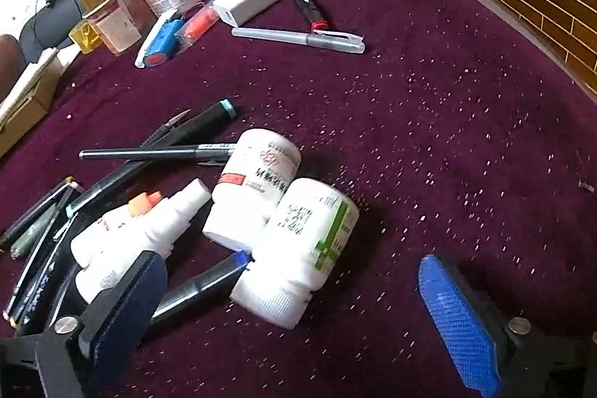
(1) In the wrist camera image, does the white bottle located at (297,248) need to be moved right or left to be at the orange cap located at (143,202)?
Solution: left
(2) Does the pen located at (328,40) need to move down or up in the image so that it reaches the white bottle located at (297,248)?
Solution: down
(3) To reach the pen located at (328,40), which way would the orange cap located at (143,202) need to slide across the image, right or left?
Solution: right
